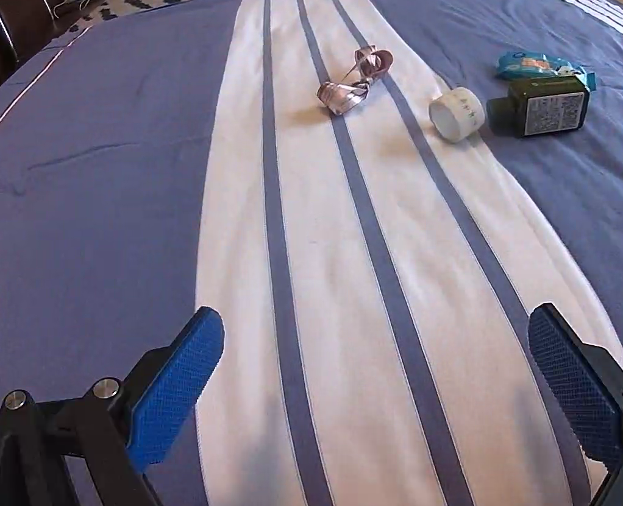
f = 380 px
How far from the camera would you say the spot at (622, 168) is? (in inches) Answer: 7.8
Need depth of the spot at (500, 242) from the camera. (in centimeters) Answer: 18.5
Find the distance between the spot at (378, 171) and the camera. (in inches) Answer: 9.2
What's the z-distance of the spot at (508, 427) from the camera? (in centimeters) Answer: 13.1
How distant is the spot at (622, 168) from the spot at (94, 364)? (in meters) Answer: 0.367
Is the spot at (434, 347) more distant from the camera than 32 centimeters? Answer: no
